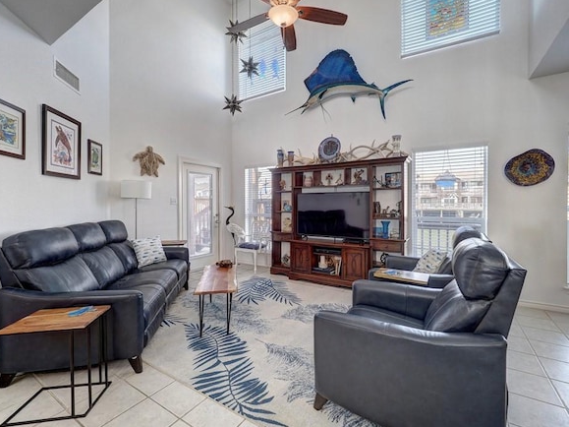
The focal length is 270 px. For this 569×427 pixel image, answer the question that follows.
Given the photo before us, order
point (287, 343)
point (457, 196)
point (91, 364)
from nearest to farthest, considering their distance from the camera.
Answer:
point (91, 364) < point (287, 343) < point (457, 196)

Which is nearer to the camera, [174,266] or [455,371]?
[455,371]

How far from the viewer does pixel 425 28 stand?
396 centimetres

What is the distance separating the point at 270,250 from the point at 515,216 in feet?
13.0

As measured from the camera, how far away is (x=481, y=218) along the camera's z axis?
365 cm

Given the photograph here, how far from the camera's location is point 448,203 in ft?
12.6

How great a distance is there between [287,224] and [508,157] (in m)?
3.49

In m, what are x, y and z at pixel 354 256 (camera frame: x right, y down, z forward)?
(1.10, 0.67, 4.19)

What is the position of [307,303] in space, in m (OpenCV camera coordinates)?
(0.31, 1.20, 3.57)

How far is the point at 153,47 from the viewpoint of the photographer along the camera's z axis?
4500 mm

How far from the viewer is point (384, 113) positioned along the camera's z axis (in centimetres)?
424

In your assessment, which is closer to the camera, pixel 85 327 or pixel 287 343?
pixel 85 327

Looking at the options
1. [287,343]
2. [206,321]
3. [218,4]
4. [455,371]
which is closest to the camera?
[455,371]

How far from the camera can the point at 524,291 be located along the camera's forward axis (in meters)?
3.42

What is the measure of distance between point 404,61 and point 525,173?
2.33 metres

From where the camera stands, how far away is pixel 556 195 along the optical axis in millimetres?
3210

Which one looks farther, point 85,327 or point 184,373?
point 184,373

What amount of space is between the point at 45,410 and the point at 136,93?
163 inches

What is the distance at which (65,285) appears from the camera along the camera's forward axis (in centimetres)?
229

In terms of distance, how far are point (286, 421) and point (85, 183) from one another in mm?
3470

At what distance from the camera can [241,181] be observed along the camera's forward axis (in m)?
5.96

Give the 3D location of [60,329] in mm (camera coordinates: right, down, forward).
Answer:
(-1324, 682, 1593)

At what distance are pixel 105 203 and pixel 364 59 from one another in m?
4.66
